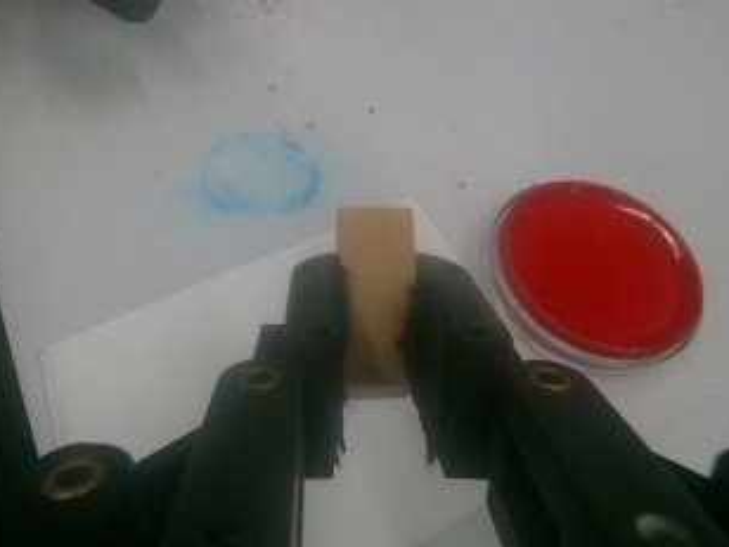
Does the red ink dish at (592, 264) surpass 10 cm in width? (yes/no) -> No
